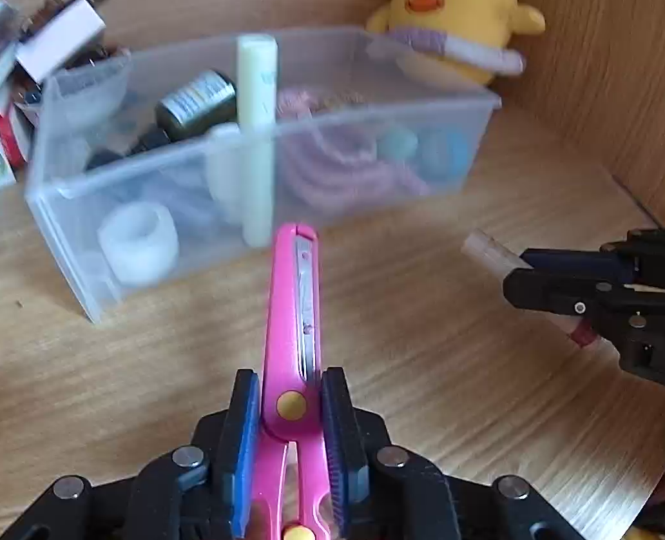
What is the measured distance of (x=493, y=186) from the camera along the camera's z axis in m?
0.281

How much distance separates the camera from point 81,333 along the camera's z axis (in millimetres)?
160

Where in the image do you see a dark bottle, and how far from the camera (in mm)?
(196,101), 233 mm

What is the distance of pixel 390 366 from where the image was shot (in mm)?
170

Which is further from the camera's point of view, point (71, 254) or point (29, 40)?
point (29, 40)

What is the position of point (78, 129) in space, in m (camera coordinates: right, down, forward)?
(-0.187, -0.108, 0.238)

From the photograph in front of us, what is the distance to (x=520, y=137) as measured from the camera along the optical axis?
1.155 ft

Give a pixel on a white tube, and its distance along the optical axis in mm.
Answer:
[257, 111], 149 mm

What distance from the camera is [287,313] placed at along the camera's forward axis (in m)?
0.127

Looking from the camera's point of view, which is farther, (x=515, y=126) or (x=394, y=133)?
(x=515, y=126)

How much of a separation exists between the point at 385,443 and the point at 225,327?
109 mm

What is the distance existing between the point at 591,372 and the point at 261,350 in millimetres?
175

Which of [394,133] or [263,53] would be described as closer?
[263,53]

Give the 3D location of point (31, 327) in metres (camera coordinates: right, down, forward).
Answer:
(-0.152, 0.029, 0.157)

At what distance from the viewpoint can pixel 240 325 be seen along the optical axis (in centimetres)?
17.6

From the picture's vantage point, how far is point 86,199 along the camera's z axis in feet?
0.408

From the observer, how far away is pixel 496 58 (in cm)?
31.1

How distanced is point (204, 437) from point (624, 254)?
0.630 feet

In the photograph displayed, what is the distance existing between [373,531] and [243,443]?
3.6 centimetres

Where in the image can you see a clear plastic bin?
(86, 188)
